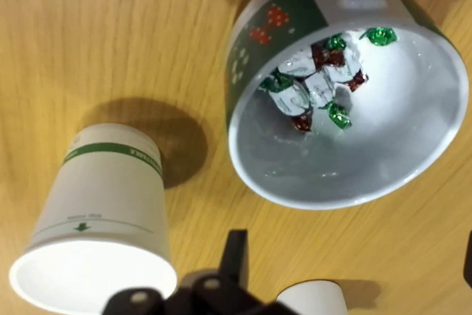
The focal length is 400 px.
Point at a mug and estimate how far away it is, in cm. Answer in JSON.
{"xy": [365, 142], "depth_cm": 26.4}
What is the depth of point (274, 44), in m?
0.17
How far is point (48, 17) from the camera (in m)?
0.22
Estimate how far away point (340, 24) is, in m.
0.16
